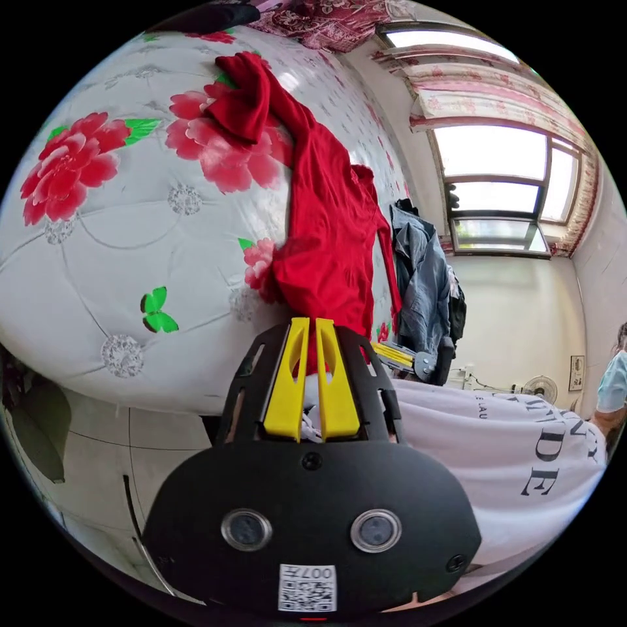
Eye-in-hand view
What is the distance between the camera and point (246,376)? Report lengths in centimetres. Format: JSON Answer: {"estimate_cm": 7.8}
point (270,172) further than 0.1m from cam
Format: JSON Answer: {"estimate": true}
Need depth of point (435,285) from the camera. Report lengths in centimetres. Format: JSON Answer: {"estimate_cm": 76.2}
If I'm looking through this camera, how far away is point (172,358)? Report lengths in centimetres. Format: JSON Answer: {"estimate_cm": 12.3}
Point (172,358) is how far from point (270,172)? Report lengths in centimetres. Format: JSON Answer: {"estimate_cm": 25.4}
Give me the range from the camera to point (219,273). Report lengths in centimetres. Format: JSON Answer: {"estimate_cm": 16.1}
